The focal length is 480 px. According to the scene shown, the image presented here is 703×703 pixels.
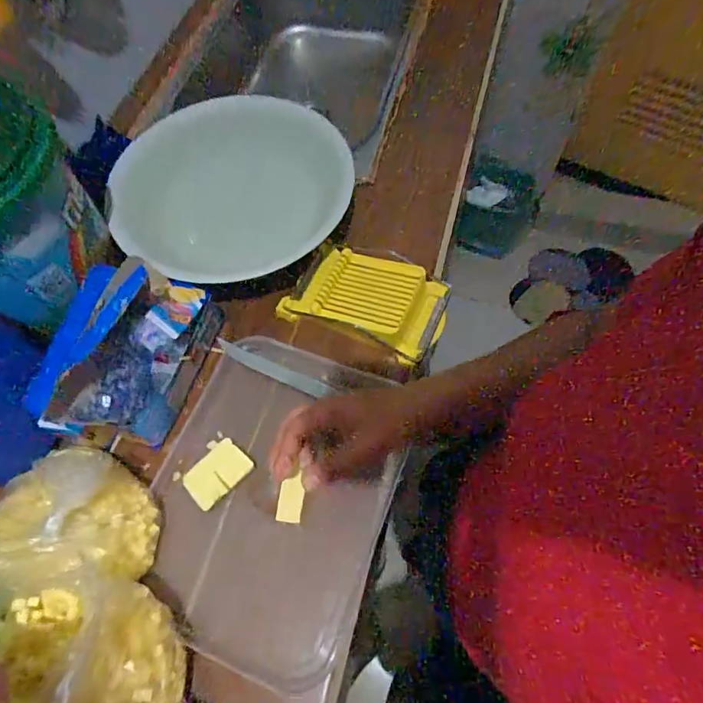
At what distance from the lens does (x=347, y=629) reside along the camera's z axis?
45.7cm

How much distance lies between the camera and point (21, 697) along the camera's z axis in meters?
0.367

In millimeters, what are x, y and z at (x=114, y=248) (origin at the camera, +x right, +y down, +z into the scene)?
(-272, -119, 544)

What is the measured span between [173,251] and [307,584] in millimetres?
655

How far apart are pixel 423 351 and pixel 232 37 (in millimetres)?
512

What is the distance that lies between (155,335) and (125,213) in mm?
396

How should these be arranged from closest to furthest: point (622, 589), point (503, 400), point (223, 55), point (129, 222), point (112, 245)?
1. point (622, 589)
2. point (503, 400)
3. point (112, 245)
4. point (223, 55)
5. point (129, 222)

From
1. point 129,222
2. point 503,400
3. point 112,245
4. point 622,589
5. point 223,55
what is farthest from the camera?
point 129,222

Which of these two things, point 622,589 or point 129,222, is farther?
point 129,222

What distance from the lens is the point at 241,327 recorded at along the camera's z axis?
57.4 cm

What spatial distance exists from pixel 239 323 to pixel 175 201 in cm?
36.2

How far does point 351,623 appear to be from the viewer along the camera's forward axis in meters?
0.459

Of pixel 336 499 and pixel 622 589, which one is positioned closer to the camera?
pixel 622 589

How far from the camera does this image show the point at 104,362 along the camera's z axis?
49.4cm

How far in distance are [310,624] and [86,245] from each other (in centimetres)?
44.8

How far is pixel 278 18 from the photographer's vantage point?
0.598 meters

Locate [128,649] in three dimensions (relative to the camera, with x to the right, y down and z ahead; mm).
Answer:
(-188, 251, 407)

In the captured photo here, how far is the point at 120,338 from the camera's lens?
19.58 inches

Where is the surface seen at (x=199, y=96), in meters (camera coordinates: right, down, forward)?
(-0.257, -0.431, 0.796)

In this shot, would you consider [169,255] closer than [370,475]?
No

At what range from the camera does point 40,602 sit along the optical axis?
410mm

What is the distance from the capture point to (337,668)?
44.1 centimetres

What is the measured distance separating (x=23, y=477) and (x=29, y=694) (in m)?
0.195
